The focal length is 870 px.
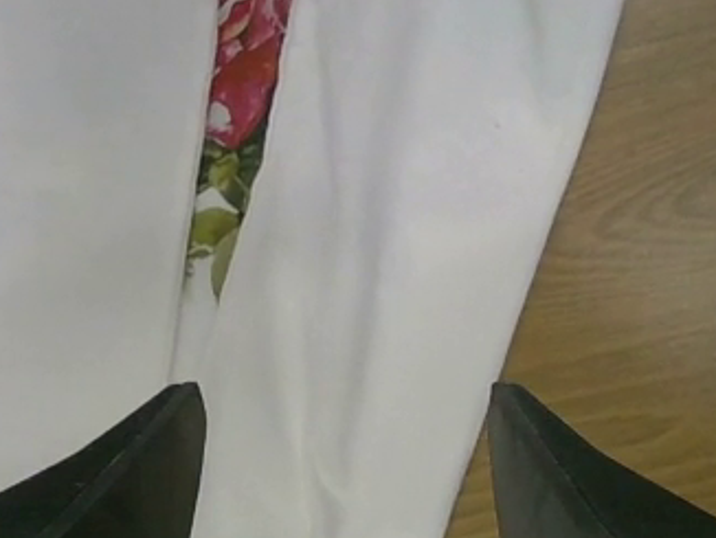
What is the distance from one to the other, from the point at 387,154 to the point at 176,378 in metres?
0.113

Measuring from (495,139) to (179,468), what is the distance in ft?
0.624

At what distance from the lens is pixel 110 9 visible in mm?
293

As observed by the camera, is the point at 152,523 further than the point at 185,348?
No

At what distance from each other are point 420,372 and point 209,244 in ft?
0.288

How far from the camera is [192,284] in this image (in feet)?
1.020

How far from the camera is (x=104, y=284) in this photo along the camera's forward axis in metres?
0.313

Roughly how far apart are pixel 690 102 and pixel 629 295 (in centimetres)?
6.8

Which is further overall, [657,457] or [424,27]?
[657,457]

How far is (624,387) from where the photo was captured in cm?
30.6

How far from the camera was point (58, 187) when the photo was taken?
0.307 m

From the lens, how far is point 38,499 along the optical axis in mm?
95

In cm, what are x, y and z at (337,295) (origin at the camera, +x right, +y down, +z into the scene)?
(-0.7, 1.0, 30.7)

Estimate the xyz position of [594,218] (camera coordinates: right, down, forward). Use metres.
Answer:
(0.081, -0.017, 0.295)

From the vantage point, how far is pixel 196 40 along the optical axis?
29.3 centimetres

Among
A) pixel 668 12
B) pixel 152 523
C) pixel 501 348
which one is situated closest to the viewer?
pixel 152 523

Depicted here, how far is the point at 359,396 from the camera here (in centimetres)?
31.3

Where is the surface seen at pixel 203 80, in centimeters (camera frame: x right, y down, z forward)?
(-5.2, -6.4, 29.6)

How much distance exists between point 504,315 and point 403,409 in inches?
1.98

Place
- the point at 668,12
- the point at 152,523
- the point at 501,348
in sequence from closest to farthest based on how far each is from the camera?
1. the point at 152,523
2. the point at 668,12
3. the point at 501,348

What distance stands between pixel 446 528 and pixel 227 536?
0.275 ft

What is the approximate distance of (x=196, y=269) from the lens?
310 millimetres

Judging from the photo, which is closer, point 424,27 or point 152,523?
point 152,523
